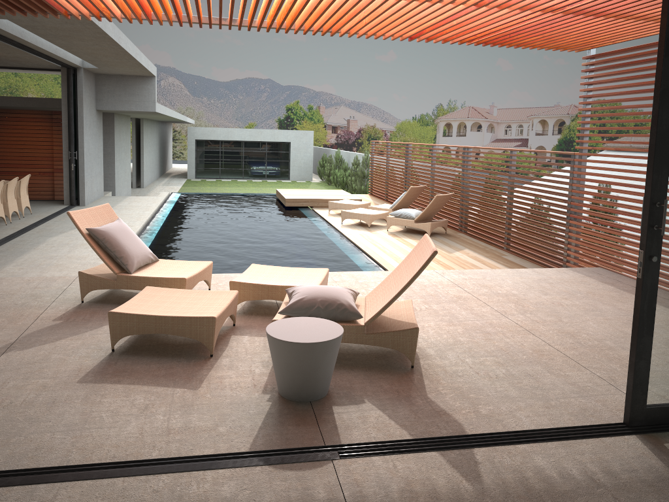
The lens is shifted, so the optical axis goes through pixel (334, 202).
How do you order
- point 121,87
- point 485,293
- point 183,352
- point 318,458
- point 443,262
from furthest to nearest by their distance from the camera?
point 121,87, point 443,262, point 485,293, point 183,352, point 318,458

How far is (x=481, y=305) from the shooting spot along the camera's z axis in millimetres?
5520

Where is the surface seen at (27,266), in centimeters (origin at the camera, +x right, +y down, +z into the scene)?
(-413, 86, 776)

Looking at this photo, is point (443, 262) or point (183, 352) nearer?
point (183, 352)

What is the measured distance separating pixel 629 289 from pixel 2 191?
10586 mm

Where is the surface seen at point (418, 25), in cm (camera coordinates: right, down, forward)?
(91, -191, 626)

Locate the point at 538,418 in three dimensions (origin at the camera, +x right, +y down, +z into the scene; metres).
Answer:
(1.16, 1.24, 3.30)

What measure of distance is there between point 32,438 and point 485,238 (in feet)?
28.8

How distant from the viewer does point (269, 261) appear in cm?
855

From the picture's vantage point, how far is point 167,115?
1881cm

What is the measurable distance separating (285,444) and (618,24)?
5312mm

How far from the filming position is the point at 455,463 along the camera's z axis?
110 inches

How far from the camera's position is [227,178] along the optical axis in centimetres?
3150

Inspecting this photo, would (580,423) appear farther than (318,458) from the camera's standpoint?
Yes

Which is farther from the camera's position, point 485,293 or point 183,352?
point 485,293

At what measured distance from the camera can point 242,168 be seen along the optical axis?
31.6 meters

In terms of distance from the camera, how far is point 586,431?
316 centimetres

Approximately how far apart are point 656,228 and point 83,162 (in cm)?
1322

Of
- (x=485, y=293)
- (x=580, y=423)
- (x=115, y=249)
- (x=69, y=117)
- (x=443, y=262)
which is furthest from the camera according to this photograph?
(x=69, y=117)

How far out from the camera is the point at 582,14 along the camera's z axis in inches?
215

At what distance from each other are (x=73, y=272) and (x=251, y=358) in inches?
175

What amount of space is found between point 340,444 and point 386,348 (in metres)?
1.47

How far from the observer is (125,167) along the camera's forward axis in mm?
19923
